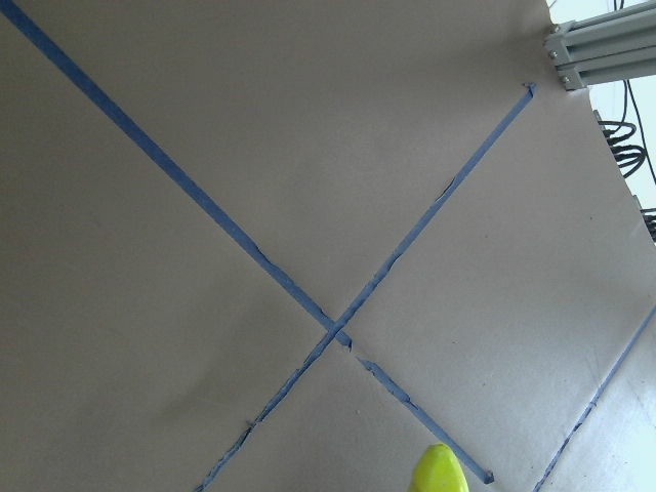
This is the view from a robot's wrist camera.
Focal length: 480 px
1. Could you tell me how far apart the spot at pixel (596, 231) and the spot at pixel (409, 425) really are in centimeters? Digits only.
34.1
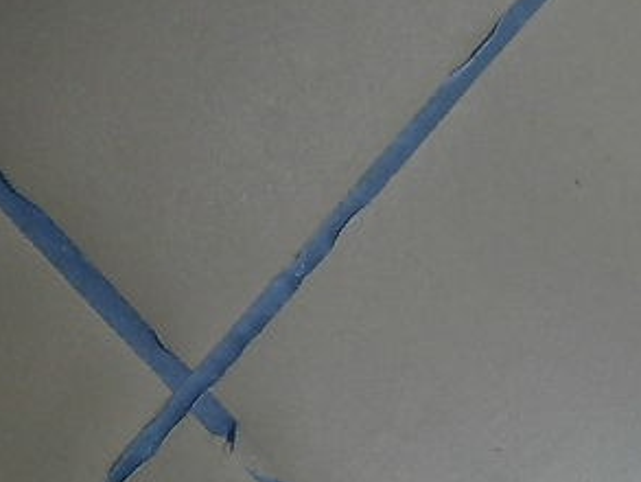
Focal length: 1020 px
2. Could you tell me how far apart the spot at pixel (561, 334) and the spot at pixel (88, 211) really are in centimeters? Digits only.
22.2
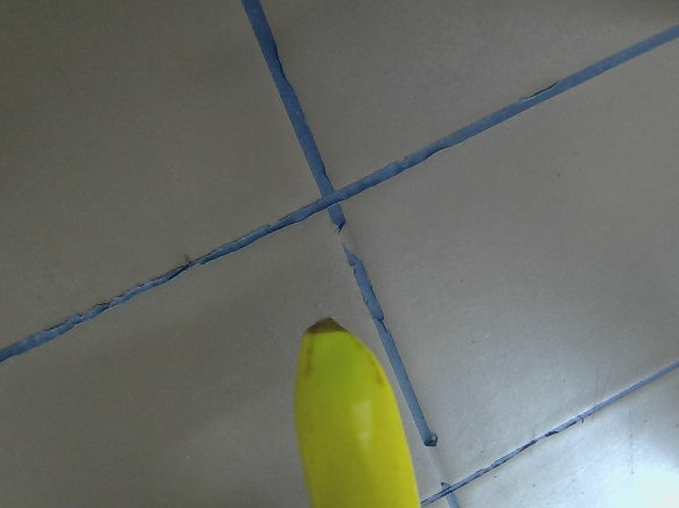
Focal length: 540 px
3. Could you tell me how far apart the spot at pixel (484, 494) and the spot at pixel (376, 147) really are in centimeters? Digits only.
45.9
